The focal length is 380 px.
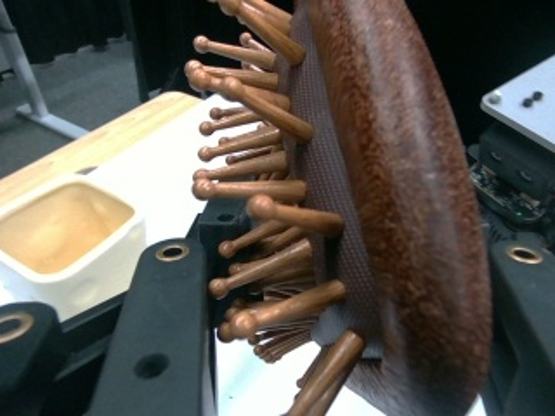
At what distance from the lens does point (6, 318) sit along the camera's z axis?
0.066m

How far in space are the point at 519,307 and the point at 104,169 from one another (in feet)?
1.603

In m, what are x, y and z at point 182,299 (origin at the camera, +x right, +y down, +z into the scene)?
(-0.016, 0.016, 0.067)

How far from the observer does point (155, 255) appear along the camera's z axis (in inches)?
3.11

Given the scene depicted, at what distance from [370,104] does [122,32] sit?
265.1 centimetres

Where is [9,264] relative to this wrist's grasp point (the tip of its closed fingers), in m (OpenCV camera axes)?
(-0.166, 0.037, 0.119)

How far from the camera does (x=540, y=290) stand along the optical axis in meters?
0.065

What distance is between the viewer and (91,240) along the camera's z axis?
0.309 m

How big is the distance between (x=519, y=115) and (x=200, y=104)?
19.36 inches

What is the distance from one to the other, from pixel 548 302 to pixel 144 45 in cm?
151.4

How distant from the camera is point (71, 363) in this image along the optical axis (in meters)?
0.068

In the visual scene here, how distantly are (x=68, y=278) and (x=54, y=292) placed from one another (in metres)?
0.012

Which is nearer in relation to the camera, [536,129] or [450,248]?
[450,248]

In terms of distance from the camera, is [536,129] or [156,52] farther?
[156,52]

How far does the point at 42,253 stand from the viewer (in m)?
0.291

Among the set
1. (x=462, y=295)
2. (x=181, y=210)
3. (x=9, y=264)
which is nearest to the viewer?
(x=462, y=295)

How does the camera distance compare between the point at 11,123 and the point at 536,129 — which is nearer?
the point at 536,129

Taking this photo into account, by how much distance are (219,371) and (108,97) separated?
6.214 ft

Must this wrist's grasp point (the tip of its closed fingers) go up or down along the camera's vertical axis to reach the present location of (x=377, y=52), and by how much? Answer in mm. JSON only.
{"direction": "up", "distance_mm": 21}

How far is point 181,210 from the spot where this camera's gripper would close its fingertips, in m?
0.337

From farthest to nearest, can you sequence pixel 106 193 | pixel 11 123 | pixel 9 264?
pixel 11 123, pixel 106 193, pixel 9 264

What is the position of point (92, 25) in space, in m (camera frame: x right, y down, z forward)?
(-1.019, -1.014, 2.137)

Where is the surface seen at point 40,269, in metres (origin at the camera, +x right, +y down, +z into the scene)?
(-0.178, 0.046, 0.293)

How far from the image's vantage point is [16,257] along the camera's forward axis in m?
0.277

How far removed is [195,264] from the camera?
76 millimetres

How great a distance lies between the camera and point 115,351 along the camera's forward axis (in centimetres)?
5.7

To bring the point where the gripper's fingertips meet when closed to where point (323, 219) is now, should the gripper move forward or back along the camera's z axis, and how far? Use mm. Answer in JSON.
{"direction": "back", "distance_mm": 32}
